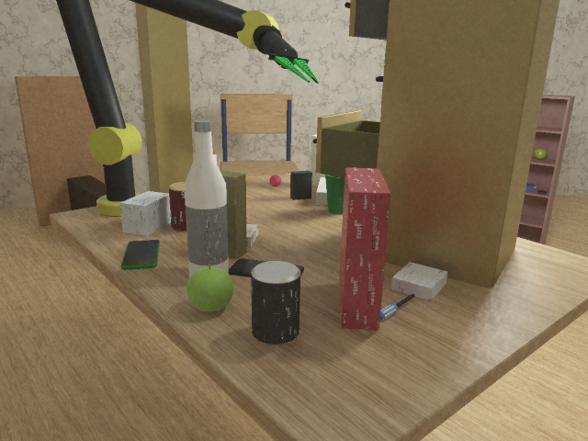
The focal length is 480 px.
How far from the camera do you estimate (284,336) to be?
0.714 meters

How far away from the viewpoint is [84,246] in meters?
1.081

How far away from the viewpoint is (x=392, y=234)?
99.9 cm

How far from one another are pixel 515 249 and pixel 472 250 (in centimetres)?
26.1

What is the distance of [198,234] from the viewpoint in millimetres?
876

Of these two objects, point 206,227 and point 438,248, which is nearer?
point 206,227

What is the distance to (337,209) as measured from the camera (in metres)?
1.328

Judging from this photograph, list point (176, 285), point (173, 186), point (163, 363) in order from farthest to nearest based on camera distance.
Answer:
point (163, 363) → point (173, 186) → point (176, 285)

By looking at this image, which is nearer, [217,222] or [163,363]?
[217,222]

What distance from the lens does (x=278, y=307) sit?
0.696 meters

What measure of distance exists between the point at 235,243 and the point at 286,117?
1.931 meters

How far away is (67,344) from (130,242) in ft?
3.230

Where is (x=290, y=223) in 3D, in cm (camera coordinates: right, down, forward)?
(-0.8, 0.8, 125.2)

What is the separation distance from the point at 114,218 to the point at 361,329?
788 mm

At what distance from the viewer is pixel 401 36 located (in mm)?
883

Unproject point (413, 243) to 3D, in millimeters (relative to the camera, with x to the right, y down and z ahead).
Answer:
(245, 48, 978)

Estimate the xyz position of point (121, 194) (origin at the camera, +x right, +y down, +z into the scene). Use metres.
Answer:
(-0.462, -0.070, 1.285)

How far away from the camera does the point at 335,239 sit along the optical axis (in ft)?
3.774

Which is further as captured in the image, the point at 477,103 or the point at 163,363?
the point at 163,363

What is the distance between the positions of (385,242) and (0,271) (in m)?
2.365

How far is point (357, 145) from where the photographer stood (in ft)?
3.345

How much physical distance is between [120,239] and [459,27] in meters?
0.842

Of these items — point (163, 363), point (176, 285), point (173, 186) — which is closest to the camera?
point (176, 285)
